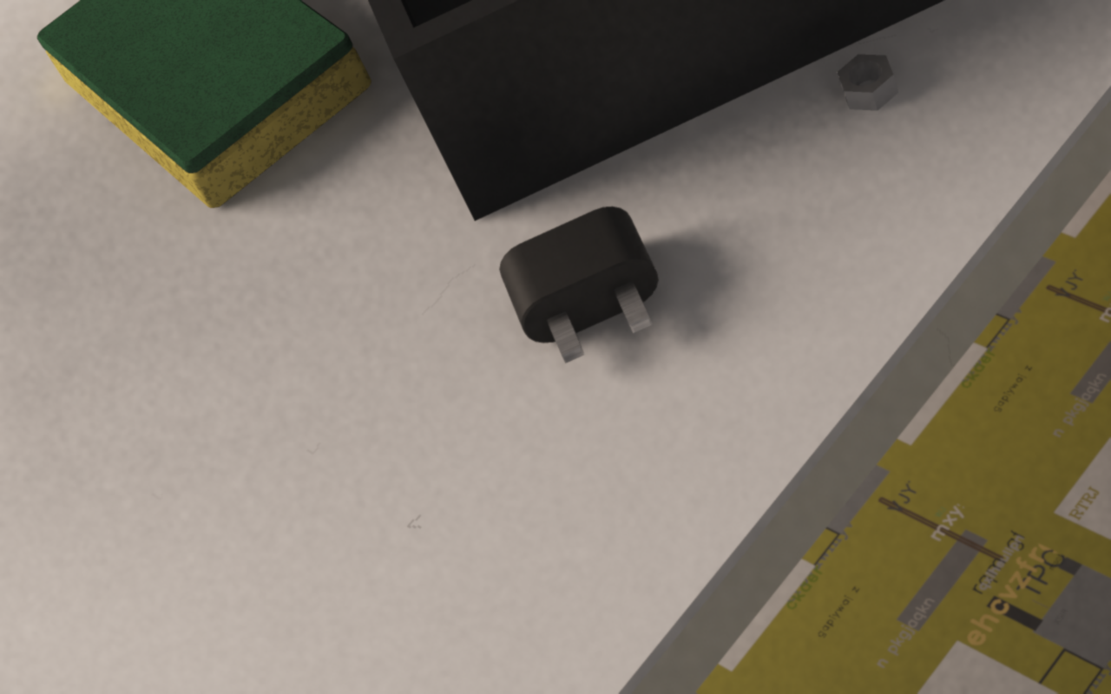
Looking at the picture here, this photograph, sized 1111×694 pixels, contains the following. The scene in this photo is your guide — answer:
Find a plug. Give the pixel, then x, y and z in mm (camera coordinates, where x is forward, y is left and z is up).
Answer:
(580, 278), at (690, -7, 20)

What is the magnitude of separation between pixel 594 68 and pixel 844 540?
3.603 feet

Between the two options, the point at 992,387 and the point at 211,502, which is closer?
the point at 211,502

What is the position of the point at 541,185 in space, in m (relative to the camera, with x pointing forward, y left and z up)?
(0.747, 0.005, 0.052)

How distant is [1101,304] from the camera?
1.837m

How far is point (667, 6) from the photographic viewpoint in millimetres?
712

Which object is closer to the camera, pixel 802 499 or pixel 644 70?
pixel 802 499

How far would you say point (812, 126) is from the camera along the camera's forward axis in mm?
729

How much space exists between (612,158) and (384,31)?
0.296 ft

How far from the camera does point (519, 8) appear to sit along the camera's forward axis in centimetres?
69.5

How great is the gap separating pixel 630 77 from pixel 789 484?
153 millimetres

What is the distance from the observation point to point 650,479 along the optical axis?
0.662 meters

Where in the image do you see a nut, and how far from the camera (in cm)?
(864, 73), 73.2 cm

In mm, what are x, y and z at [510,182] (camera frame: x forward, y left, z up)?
(742, 14, 53)

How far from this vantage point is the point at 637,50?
0.721 meters

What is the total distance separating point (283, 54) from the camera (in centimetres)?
79.1

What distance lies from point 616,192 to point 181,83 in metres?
0.165

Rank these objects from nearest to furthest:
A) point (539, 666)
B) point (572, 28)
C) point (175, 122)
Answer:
point (539, 666) → point (572, 28) → point (175, 122)

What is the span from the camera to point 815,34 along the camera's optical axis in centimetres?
73.9
